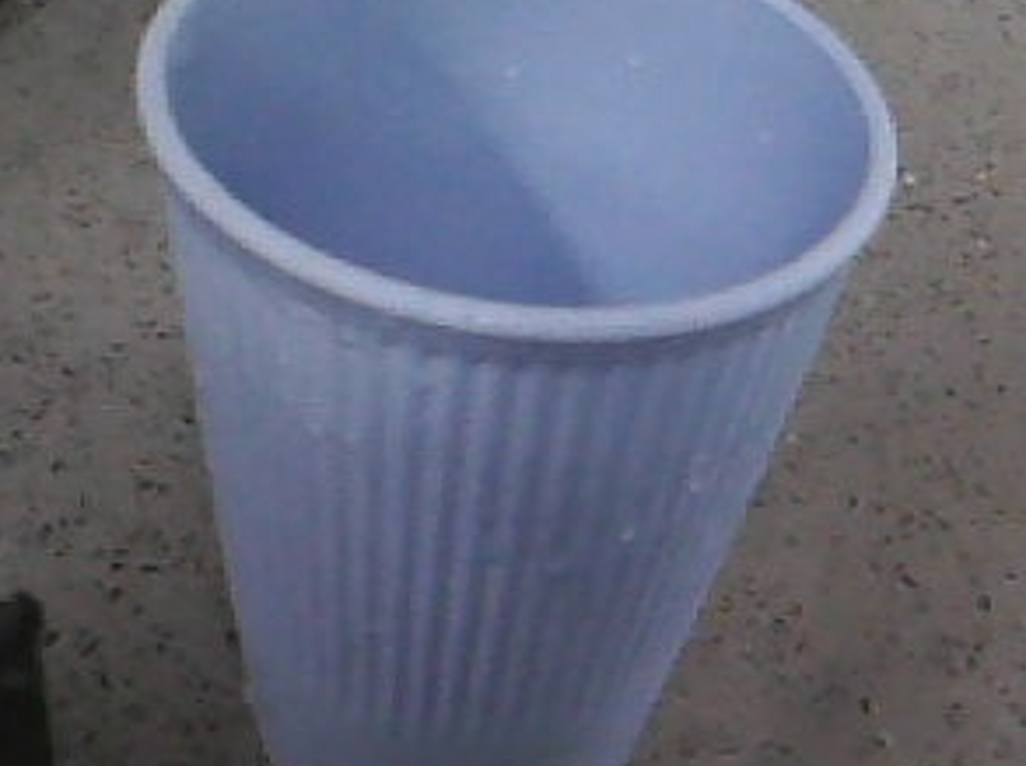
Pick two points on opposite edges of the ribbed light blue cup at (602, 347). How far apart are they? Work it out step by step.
Real size ≈ 7.2 cm
Endpoints: (203, 423), (836, 304)
Size in the image = √((836 − 203)² + (423 − 304)²) = 644 px
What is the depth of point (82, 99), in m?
0.359
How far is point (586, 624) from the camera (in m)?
0.199
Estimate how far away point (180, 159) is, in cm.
16.9
